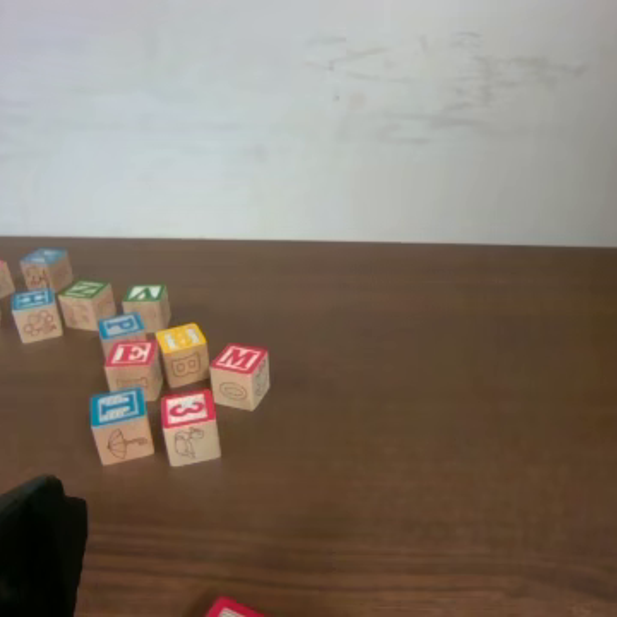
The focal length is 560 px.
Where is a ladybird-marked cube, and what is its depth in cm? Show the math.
Pixel: (119, 412)
Edges: (114, 393), (127, 460)
Size in pixels = √((127 - 114)² + (460 - 393)²) = 68 px
Physical size ≈ 4.1 cm
Depth = focal length × physical size / size in pixels = 560 × 4.1 / 68 = 33.8 cm
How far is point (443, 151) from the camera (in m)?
0.586
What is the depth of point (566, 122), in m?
0.569
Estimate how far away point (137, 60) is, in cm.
54.4
